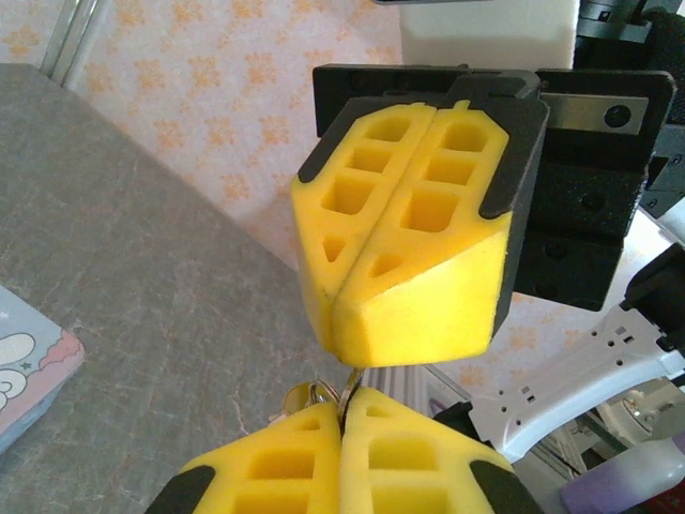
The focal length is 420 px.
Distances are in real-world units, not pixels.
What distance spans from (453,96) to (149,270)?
0.48 m

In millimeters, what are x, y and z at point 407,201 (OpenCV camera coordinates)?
(14, -12, 87)

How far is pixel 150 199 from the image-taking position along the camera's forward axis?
609 millimetres

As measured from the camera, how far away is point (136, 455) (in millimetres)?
349

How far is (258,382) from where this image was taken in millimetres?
495

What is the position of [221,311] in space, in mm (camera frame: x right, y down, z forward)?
(-150, 68, 541)

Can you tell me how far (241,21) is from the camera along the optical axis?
0.63m

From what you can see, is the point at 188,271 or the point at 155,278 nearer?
the point at 155,278

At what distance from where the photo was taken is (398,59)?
61.2cm

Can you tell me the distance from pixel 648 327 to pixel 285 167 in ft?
1.76

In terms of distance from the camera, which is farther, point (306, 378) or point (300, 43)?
point (300, 43)

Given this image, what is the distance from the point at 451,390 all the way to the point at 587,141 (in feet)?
2.43

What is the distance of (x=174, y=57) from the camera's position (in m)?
0.67

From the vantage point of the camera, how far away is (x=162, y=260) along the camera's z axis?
53.4 centimetres

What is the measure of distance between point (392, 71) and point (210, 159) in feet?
2.14

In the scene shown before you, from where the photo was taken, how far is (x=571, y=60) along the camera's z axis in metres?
0.12

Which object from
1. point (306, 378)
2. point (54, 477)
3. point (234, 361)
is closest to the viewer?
point (54, 477)

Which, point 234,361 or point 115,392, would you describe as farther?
point 234,361

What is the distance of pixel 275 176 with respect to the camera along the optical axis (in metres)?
0.71

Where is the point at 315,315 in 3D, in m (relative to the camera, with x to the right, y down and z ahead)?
(-0.004, 0.012, 0.086)

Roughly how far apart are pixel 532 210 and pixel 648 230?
66.5 cm

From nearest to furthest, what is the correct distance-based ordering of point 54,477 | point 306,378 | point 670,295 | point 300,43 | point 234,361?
point 54,477 < point 670,295 < point 234,361 < point 306,378 < point 300,43

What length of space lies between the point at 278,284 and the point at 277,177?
0.18 meters
